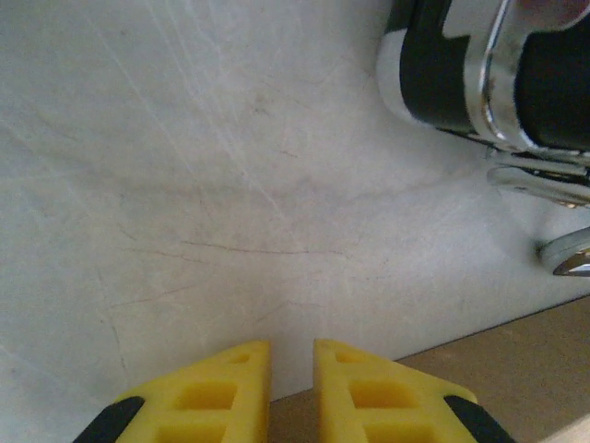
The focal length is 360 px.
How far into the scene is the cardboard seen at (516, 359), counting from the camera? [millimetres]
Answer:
130
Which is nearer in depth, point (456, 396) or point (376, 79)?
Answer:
point (456, 396)
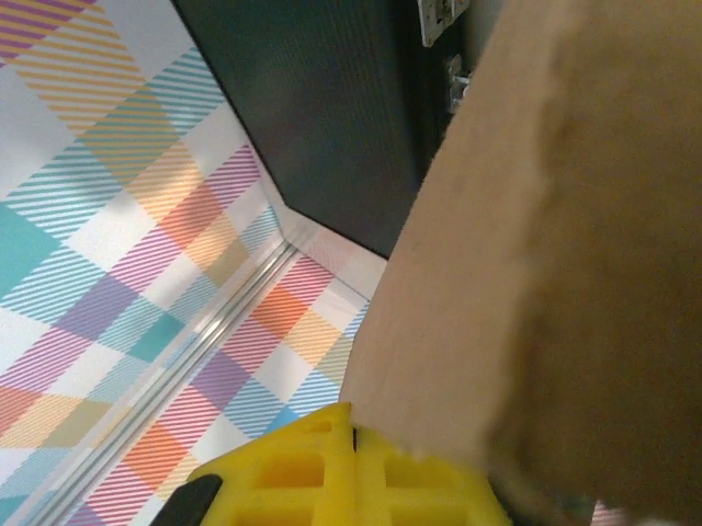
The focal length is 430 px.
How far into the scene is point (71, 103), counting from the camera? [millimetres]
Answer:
382
